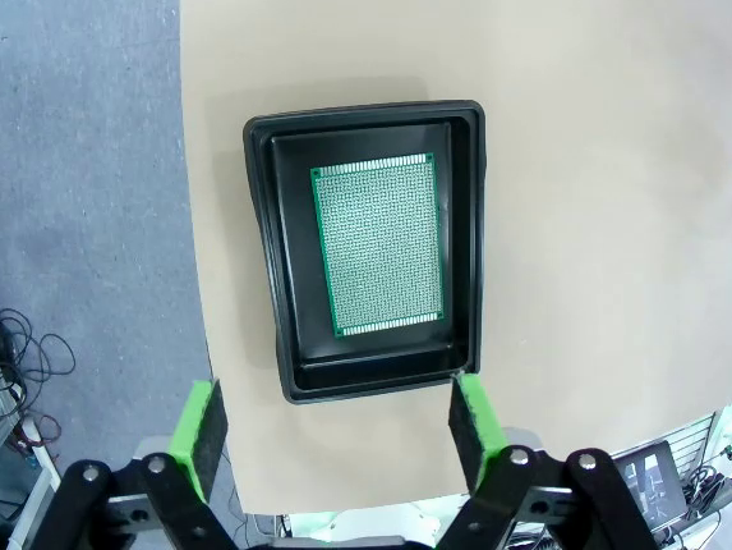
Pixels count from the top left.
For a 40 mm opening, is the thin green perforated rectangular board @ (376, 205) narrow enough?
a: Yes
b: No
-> b
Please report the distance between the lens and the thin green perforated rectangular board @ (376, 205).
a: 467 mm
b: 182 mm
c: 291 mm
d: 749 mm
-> c
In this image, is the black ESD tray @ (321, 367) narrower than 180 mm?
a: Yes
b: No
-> a
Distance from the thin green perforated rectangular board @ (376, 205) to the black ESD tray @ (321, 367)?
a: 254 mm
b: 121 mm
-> b
